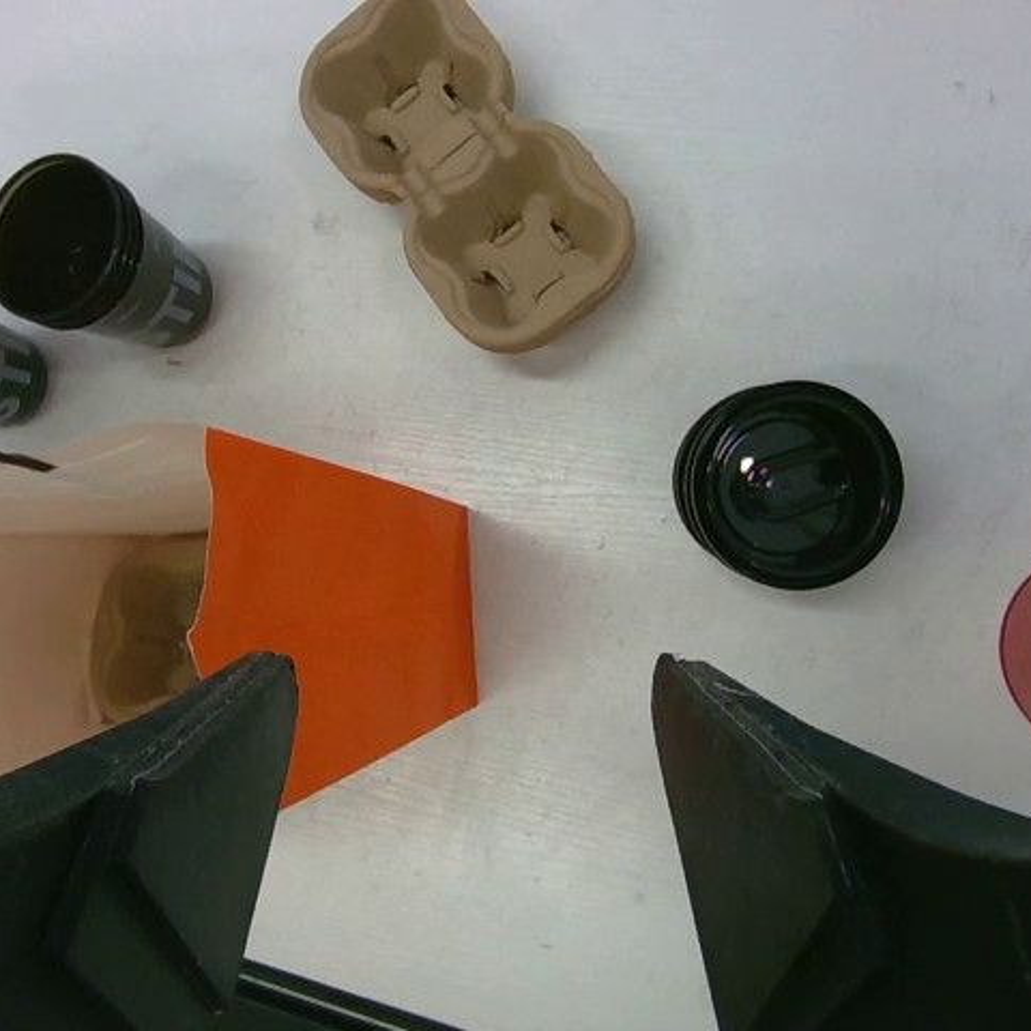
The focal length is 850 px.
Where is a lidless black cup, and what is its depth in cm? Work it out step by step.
Pixel: (76, 256)
Edges: (39, 322), (145, 213)
Span in the image = √((145 - 39)² + (322 - 213)²) = 152 px
True span ≈ 7.9 cm
Distance = focal length · true span / span in the image = 850 · 7.9 / 152 = 44.2 cm
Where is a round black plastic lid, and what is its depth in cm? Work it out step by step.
Pixel: (791, 471)
Edges: (714, 406), (869, 561)
Span in the image = √((869 - 714)² + (561 - 406)²) = 219 px
True span ≈ 9.4 cm
Distance = focal length · true span / span in the image = 850 · 9.4 / 219 = 36.5 cm
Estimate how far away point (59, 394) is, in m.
0.559
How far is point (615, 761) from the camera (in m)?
0.447
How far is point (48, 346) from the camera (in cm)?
56.4
